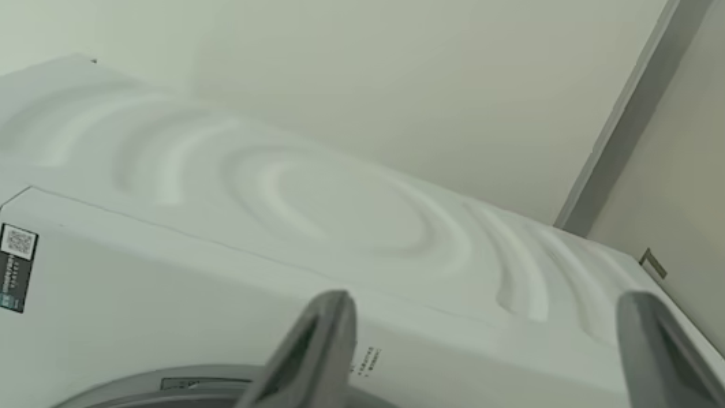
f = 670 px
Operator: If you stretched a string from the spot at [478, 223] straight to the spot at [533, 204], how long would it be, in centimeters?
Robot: About 23.9 cm.
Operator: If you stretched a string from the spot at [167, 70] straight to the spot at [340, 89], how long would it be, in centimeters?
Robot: About 23.7 cm.
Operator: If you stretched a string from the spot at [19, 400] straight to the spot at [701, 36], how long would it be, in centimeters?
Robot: About 99.3 cm.
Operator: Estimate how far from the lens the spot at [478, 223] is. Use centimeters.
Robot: About 86.7 cm.
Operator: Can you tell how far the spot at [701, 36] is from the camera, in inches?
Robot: About 39.4 in.
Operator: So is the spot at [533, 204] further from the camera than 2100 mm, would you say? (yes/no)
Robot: No.
